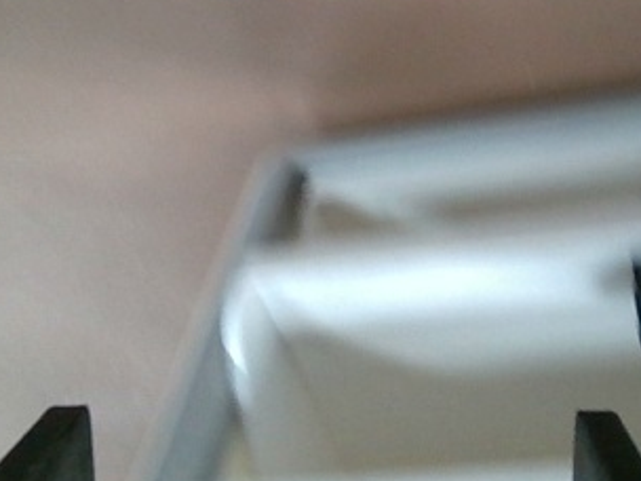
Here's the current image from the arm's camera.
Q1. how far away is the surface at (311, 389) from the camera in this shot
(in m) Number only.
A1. 0.269

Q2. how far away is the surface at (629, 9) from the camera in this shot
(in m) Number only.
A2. 0.265

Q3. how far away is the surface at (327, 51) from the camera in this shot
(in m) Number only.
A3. 0.304

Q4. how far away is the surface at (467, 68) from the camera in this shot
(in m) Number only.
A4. 0.295

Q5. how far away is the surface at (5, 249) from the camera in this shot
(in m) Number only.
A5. 0.425

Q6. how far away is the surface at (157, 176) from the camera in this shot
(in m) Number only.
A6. 0.368

